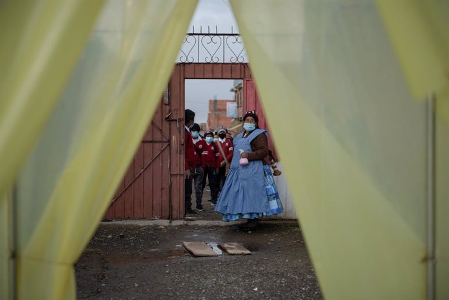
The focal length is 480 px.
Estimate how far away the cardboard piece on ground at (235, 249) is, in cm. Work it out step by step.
Edges: (219, 244), (251, 252)
Physical size ≈ 42.6 cm
Apparent size = √((251 − 219)² + (252 − 244)²) = 33 px
Depth = focal length × physical size ÷ apparent size = 480 × 42.6 ÷ 33 = 619.6 cm
